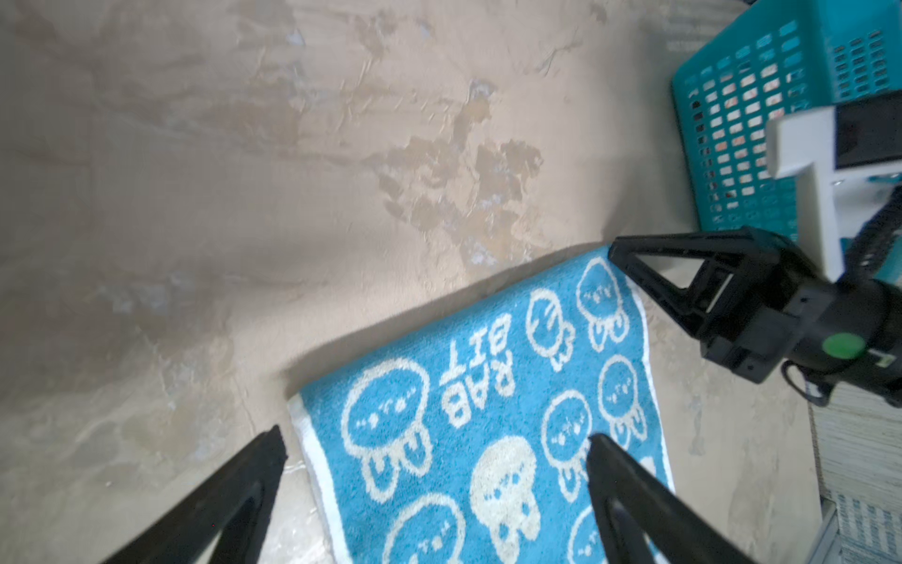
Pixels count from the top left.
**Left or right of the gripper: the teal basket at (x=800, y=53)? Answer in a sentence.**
With respect to the fingers, the teal basket at (x=800, y=53) is located on the right.

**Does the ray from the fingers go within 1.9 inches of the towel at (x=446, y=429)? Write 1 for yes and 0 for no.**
0

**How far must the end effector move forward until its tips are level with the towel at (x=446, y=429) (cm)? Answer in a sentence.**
Ignoring sideways offset, the towel at (x=446, y=429) is ahead of the fingertips along the gripper's pointing direction by 6 centimeters.

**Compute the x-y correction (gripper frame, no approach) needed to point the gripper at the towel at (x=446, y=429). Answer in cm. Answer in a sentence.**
The sideways and vertical offset from the gripper's axis to the towel at (x=446, y=429) is 1 centimeter right and 7 centimeters down.

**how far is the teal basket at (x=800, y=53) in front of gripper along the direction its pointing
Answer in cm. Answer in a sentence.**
The forward offset of the teal basket at (x=800, y=53) from the gripper's fingertips along the tool axis is 21 centimeters.

